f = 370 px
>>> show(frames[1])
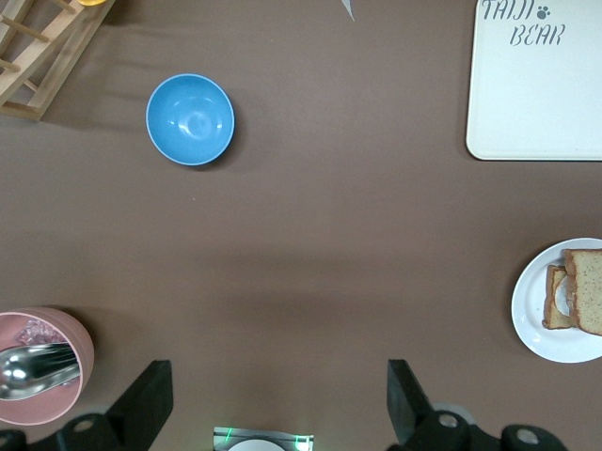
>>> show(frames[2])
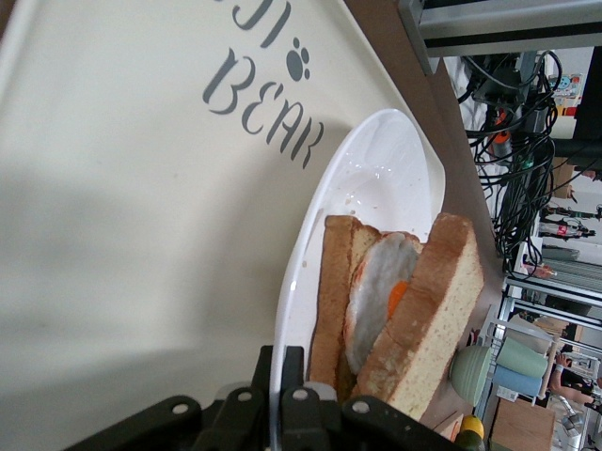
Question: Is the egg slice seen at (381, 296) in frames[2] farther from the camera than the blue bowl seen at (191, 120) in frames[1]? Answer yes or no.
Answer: No

